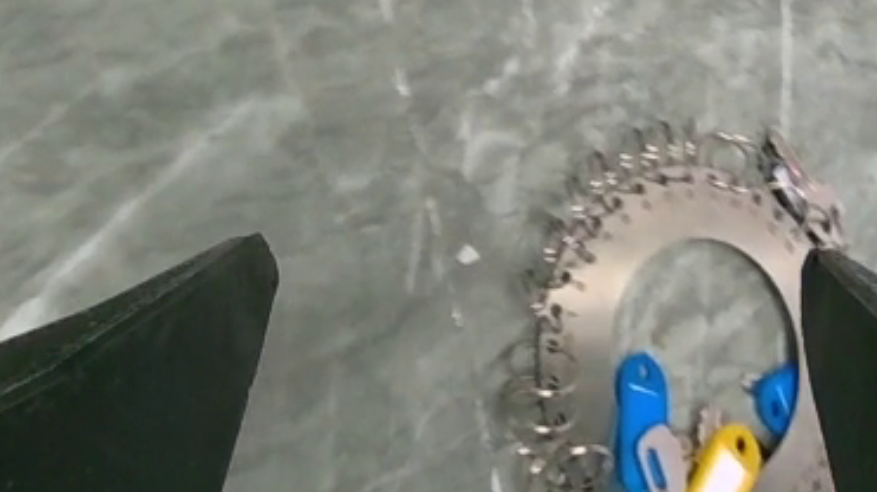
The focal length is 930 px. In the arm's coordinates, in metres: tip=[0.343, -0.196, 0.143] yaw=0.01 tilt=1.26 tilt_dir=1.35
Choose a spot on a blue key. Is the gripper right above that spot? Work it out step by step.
Blue key: at (774, 393)
Spot straight below the gripper: (274, 329)
Offset right in the image ≈ 0.188 m
Offset up in the image ≈ -0.009 m
Image right, in the arm's axes = (cos(yaw), sin(yaw)) = (cos(0.01), sin(0.01)) = (1.000, 0.010)
Image up, in the arm's axes = (-sin(yaw), cos(yaw)) = (-0.010, 1.000)
Move = offset right * image right + offset up * image up = 0.188 * (1.000, 0.010) + (-0.009) * (-0.010, 1.000) = (0.188, -0.007) m
New position = tip + move = (0.343, -0.196) + (0.188, -0.007) = (0.531, -0.203) m
Distance to move = sqrt(0.188^2 + (-0.007)^2) = 0.188 m
Lined up (within 0.02 m)? 0.188 >= 0.02, so no
